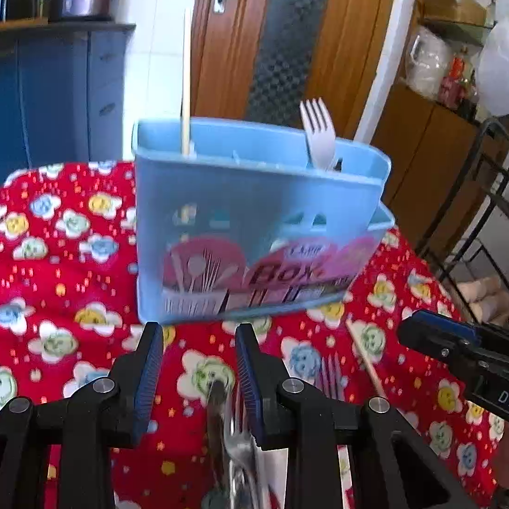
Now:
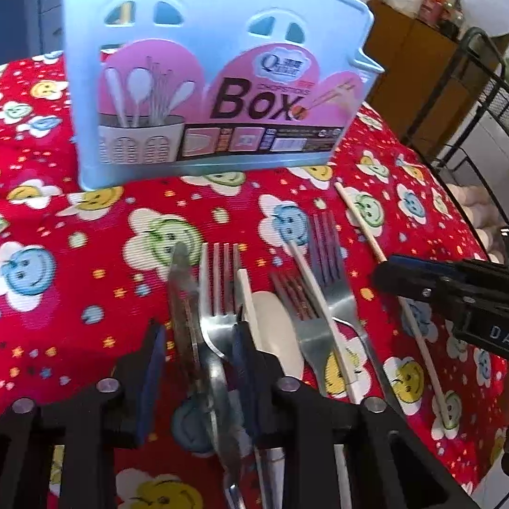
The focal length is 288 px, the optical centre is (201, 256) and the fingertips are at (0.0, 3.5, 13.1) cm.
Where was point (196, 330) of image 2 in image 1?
[225, 442]
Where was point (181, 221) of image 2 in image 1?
[220, 363]
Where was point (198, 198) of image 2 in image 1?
[234, 344]
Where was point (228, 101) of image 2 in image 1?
[263, 275]
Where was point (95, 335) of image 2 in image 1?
[152, 441]
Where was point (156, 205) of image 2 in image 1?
[202, 348]
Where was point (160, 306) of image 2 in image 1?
[200, 423]
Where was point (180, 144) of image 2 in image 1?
[223, 303]
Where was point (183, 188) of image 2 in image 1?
[223, 333]
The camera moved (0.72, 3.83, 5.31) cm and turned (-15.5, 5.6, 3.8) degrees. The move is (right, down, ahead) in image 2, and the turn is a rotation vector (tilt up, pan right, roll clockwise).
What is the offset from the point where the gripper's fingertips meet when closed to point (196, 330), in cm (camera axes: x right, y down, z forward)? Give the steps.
Same point in image 1: (225, 442)
Lens distortion: too large to triangulate
Depth ≈ 12.7 cm
Right of the camera = (x - centre x) · depth / focal length = (196 - 201) · 12.7 / 288 = -0.2 cm
Down from the camera = (y - centre y) · depth / focal length = (330 - 256) · 12.7 / 288 = 3.3 cm
Offset = (right, down, depth) - fingertips = (-0.2, 3.3, 12.7) - (0.0, 3.5, 13.1) = (-0.2, -0.2, -0.4) cm
Is that point where the fingertips would close? yes
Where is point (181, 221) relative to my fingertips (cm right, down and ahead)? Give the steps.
Same point in image 1: (220, 363)
Lens distortion: too large to triangulate
Depth ≈ 14.5 cm
Right of the camera = (x - centre x) · depth / focal length = (181 - 201) · 14.5 / 288 = -1.0 cm
Down from the camera = (y - centre y) · depth / focal length = (221 - 256) · 14.5 / 288 = -1.8 cm
Offset = (right, down, depth) - fingertips = (-1.0, -1.8, 14.5) - (0.0, 3.5, 13.1) = (-1.0, -5.3, 1.4) cm
Is that point where the fingertips would close? no
